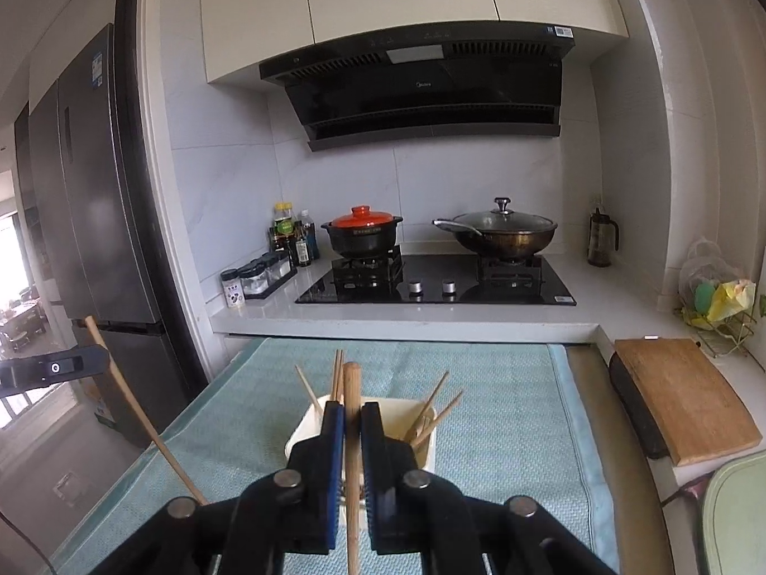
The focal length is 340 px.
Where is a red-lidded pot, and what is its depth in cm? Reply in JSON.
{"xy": [362, 232], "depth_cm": 96.8}
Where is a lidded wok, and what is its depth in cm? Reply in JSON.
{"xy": [497, 229], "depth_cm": 80.2}
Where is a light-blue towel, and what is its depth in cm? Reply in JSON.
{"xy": [511, 436], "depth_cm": 48.6}
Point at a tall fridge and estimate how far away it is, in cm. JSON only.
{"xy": [98, 213], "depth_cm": 88.2}
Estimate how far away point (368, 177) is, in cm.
121.4
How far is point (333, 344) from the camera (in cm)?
82.8
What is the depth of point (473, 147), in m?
1.05
